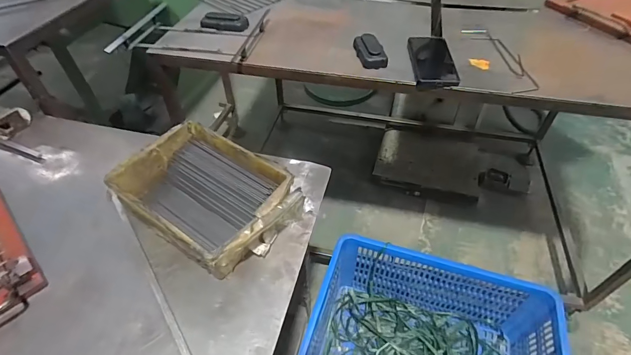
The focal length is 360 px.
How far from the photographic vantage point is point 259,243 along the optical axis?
1.741ft

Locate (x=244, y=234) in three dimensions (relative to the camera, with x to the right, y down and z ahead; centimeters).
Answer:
(-9.5, 7.6, 47.5)

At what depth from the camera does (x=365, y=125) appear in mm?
1824

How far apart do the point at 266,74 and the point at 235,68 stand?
64 millimetres

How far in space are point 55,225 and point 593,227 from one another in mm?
1688

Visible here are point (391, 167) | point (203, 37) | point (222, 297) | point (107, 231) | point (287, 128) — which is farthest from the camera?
point (287, 128)

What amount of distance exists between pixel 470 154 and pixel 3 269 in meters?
1.616

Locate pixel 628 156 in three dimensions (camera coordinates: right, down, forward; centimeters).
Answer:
(145.0, -9.6, 165.4)

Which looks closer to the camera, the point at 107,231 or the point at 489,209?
the point at 107,231

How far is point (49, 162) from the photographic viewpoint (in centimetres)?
68.1

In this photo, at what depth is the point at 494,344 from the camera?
110.7cm

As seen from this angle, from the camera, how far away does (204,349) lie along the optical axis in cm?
44.7

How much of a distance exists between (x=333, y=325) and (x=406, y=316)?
0.237 metres

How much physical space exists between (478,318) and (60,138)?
47.78 inches

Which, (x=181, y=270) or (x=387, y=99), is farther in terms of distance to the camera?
(x=387, y=99)

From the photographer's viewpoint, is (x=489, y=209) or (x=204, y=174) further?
(x=489, y=209)

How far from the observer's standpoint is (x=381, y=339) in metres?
1.084

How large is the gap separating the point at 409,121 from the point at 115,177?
1431mm

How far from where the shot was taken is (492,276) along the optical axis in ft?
3.350

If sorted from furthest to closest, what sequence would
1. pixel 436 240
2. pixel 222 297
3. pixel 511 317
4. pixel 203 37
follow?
1. pixel 436 240
2. pixel 511 317
3. pixel 203 37
4. pixel 222 297

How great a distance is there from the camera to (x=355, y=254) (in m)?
1.069

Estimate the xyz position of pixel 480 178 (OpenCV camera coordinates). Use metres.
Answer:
(0.706, 0.005, 1.527)

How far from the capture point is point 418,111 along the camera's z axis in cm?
169.3
